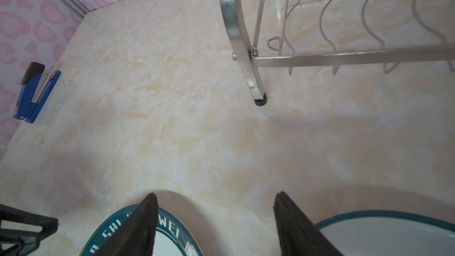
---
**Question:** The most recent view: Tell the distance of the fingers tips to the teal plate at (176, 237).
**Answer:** Around 0.120 m.

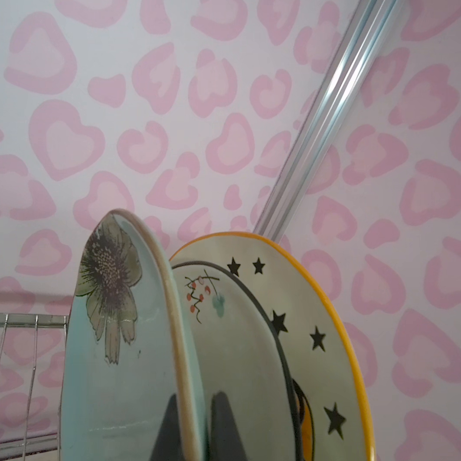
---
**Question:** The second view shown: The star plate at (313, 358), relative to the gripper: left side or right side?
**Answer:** Right.

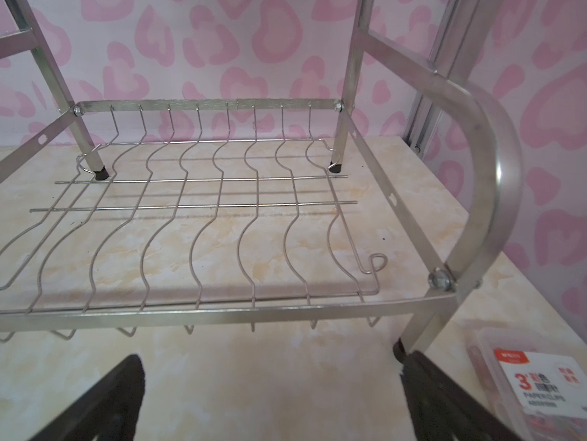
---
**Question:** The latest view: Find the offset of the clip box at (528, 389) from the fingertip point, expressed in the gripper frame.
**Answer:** 0.150 m to the right / 0.060 m down / 0.029 m forward.

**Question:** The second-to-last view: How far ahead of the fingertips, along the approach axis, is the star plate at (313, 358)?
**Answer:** Around 0.048 m.

